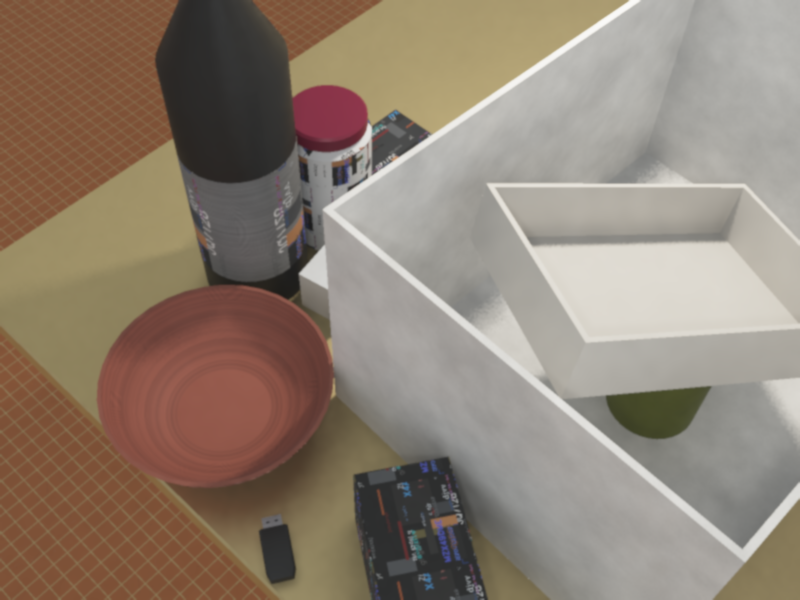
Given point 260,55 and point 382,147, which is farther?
point 382,147

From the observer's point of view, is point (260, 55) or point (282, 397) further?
point (282, 397)

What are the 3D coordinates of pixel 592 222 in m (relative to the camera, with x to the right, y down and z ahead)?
(0.141, -0.057, 0.684)

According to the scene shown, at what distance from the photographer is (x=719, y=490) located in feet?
2.274

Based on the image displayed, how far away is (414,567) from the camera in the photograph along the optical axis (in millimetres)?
580

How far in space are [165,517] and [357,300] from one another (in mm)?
1032

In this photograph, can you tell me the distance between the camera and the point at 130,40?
2.198 m

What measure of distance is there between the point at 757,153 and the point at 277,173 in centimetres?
41.8

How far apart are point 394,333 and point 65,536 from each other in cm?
110.0

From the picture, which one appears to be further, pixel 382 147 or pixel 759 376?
pixel 382 147

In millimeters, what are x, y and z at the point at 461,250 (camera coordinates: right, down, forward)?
(48, -39, 731)

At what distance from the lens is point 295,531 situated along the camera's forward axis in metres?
0.671

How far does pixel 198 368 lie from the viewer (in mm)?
744

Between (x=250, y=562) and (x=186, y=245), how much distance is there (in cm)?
29.9

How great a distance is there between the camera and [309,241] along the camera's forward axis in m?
0.812

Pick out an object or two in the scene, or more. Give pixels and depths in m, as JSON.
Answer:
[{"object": "tray", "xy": [645, 283], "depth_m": 0.659}, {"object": "plug", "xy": [277, 550], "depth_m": 0.653}]

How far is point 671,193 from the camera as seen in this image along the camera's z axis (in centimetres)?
68.8

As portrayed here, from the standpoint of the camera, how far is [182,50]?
0.588 metres
